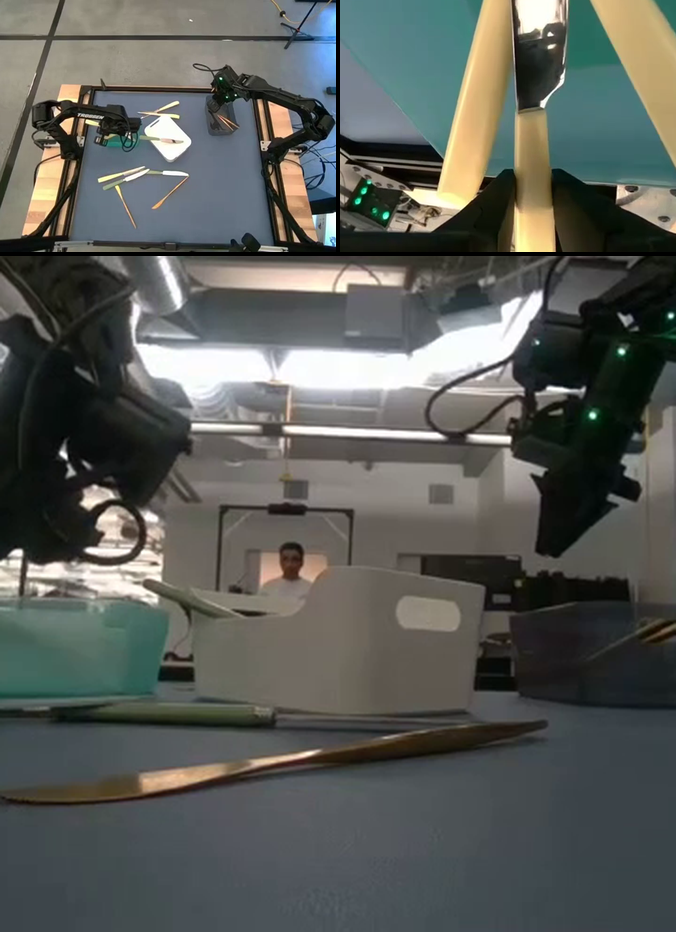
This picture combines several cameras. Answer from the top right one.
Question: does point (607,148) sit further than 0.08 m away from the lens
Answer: Yes.

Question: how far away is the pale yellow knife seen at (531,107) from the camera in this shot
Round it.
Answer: 0.09 m.

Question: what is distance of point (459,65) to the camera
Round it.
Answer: 0.17 m.

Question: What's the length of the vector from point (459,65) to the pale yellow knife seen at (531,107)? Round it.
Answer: 0.09 m.

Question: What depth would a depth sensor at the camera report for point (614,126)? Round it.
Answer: 0.18 m.

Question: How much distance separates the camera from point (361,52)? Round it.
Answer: 0.18 m.

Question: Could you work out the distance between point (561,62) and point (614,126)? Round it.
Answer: 0.11 m.

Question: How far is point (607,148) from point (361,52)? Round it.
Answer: 0.19 m.

